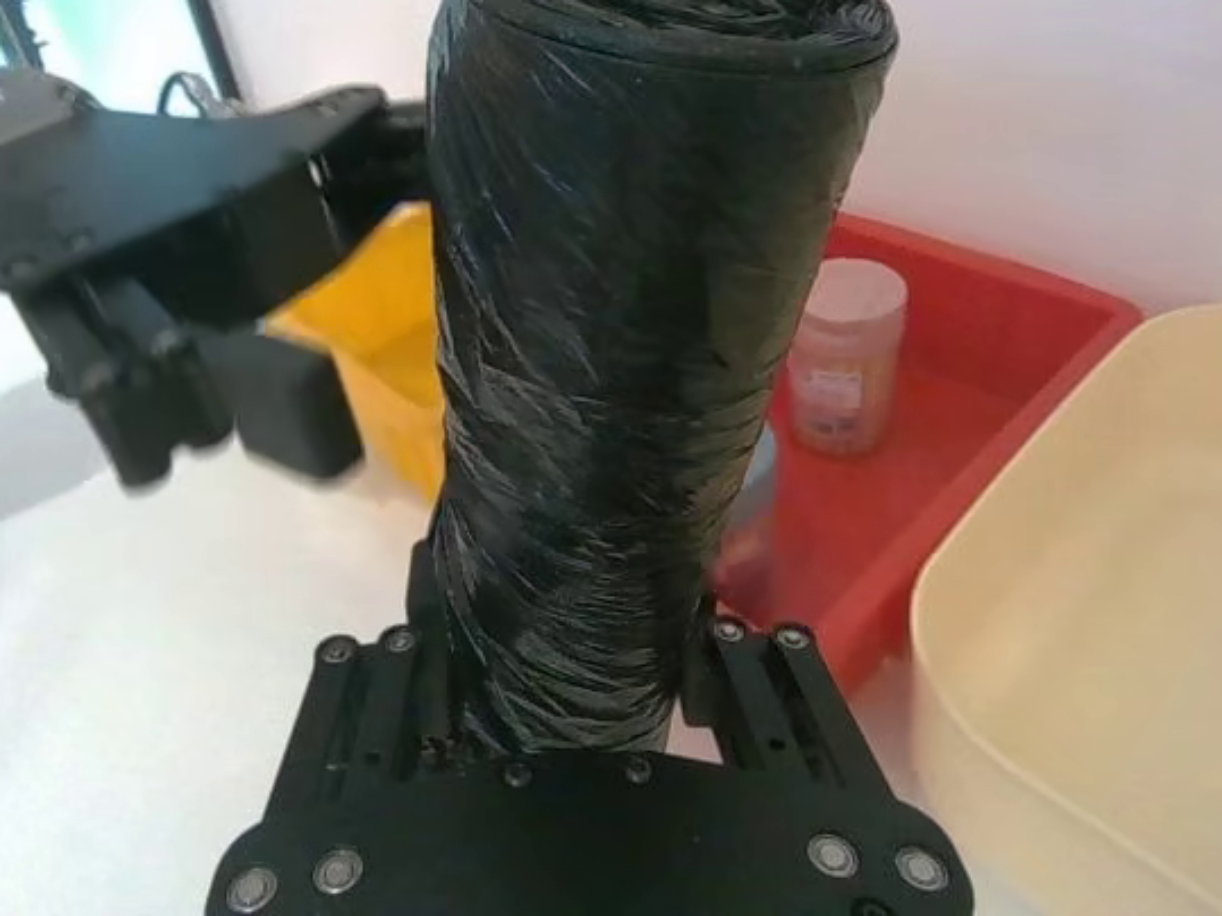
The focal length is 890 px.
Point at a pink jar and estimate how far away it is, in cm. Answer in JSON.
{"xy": [849, 336], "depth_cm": 37.2}
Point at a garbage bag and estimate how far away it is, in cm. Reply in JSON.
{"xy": [658, 82], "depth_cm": 7.8}
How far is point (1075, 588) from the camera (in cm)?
34.6
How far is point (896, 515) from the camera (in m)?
0.39
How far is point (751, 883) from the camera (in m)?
0.10
